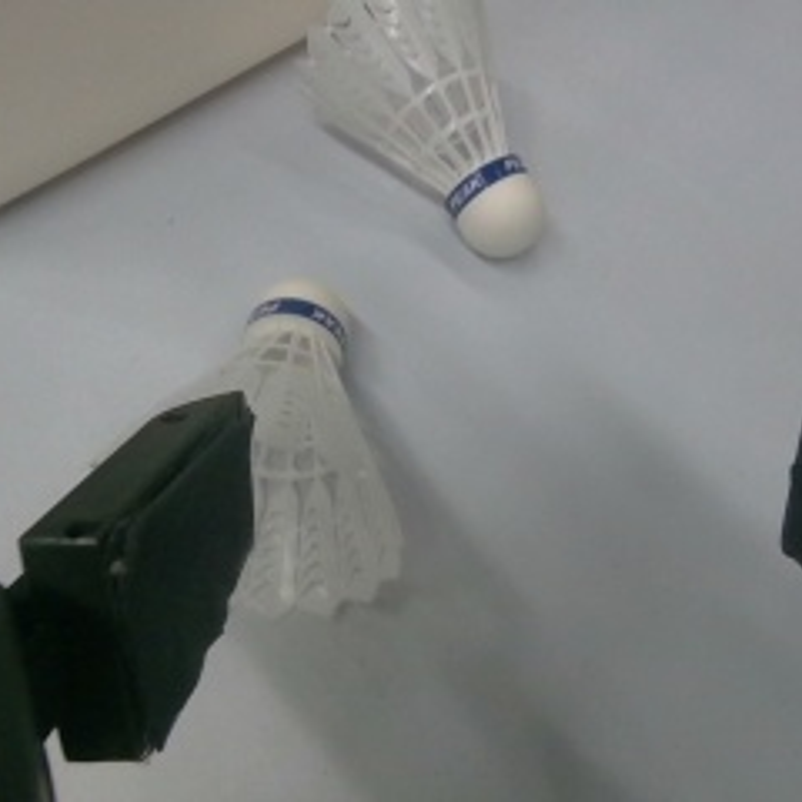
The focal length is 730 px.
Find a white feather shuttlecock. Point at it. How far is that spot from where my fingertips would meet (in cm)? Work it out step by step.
Where the fingertips would meet: pixel (503, 442), depth ≈ 11.2 cm
White feather shuttlecock: pixel (322, 559), depth ≈ 16.5 cm
Ahead = object depth - fingertip depth = 16.5 - 11.2 = 5.3 cm
Right of the fingertips ≈ -3.7 cm
Down from the fingertips ≈ 3.0 cm
Distance = sqrt(ahead^2 + right^2 + down^2) = sqrt(5.3^2 + (-3.7)^2 + 3.0^2) = 7.1 cm
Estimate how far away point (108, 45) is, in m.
0.197
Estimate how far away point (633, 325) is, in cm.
21.1
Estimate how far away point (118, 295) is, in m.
0.206
